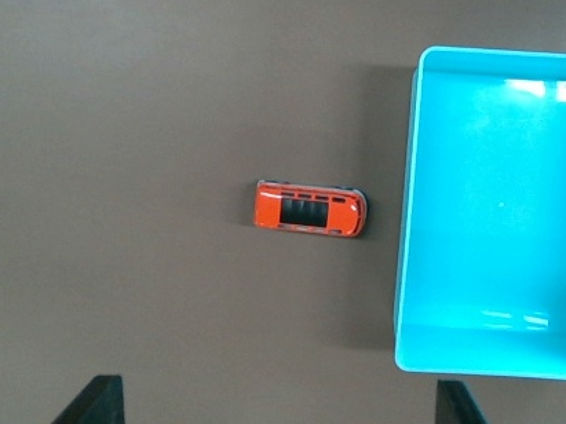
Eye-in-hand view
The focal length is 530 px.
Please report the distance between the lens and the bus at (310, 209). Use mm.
563 mm.
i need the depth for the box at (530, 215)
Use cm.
59.5 cm.
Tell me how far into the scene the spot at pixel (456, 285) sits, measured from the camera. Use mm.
618 mm.
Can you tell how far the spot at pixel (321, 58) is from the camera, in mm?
589 mm.
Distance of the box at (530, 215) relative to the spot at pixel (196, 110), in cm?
40.2 cm.
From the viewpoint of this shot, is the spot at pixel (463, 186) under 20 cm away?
No.
